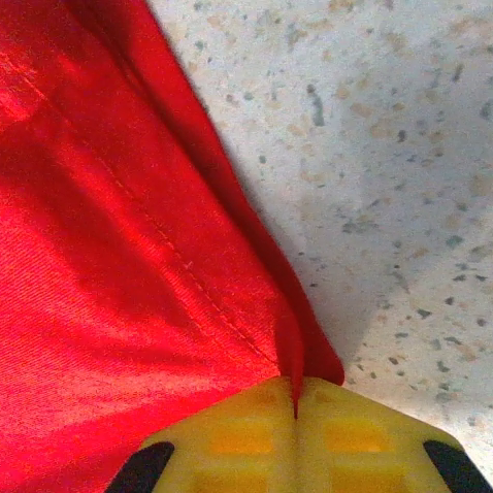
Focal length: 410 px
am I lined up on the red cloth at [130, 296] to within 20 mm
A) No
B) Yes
A) No

